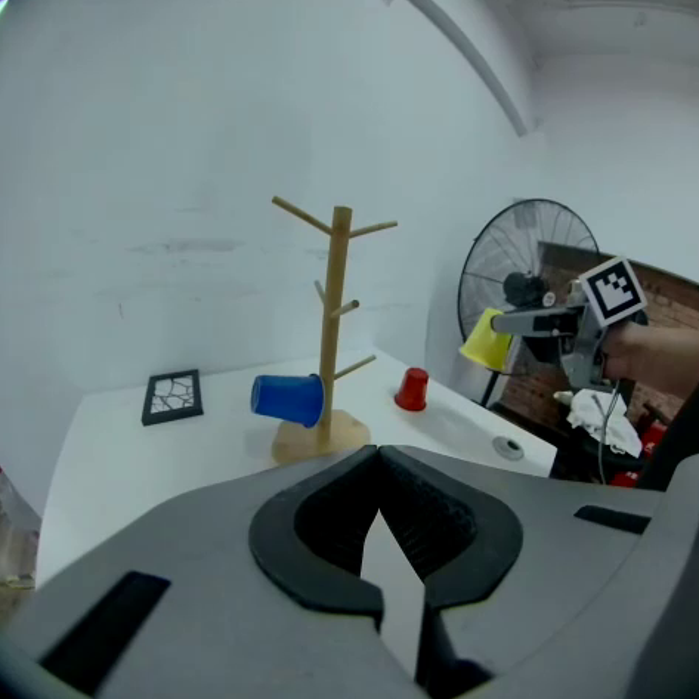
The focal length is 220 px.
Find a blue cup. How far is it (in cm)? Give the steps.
Pixel: (287, 398)
Edges: (251, 401), (322, 401)
Size in the image = 322 - 251 = 71 px
Actual size ≈ 8.4 cm
Depth = focal length × actual size / size in the image = 220 × 8.4 / 71 = 26.0 cm
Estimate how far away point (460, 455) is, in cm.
35.4
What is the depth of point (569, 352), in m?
0.236
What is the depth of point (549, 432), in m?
1.406
